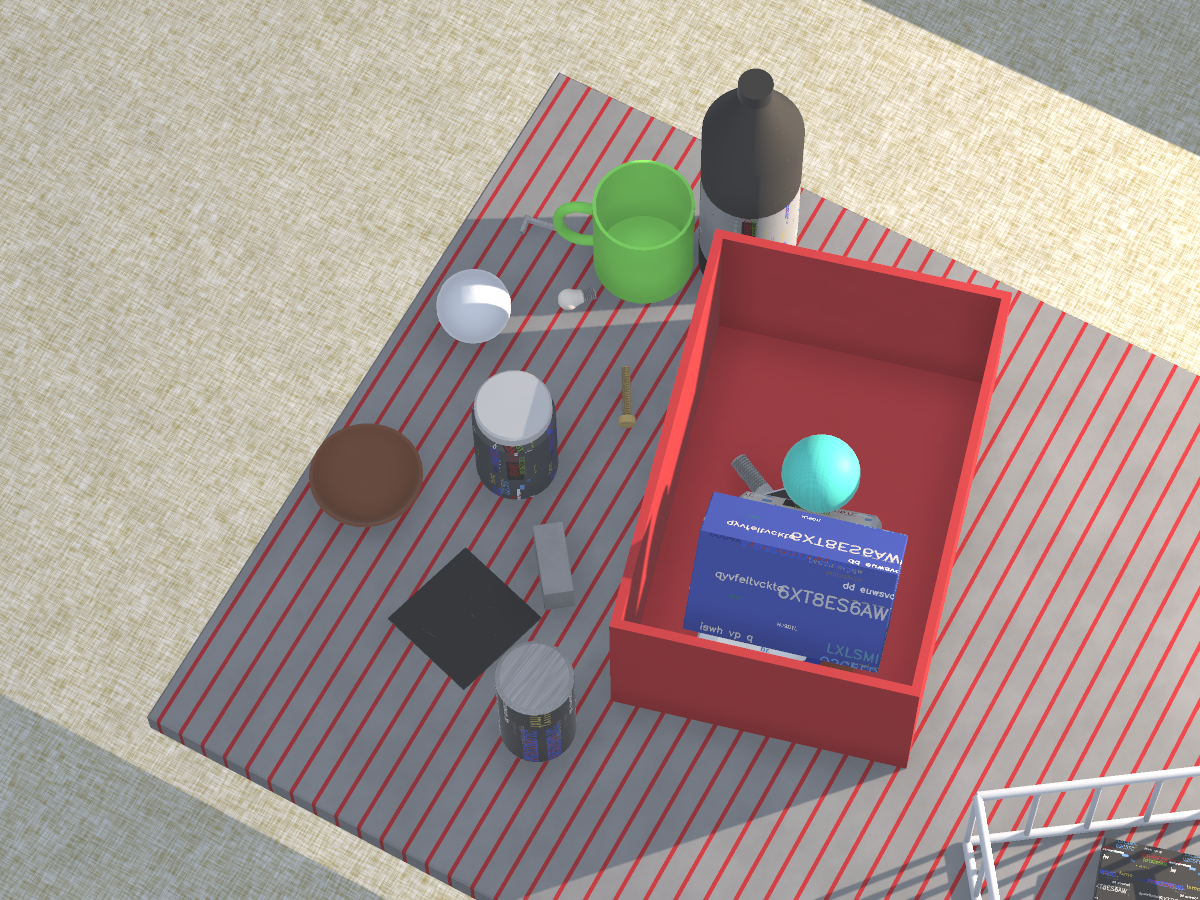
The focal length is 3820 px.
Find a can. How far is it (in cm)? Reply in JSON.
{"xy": [536, 701], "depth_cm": 315.5}
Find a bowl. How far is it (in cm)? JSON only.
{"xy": [366, 475], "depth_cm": 337.2}
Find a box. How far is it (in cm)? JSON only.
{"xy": [794, 581], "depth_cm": 313.8}
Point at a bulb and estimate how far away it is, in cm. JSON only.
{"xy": [575, 297], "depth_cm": 342.9}
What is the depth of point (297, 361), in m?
4.145
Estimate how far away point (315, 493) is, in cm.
334.6
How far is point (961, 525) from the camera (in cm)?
330.7
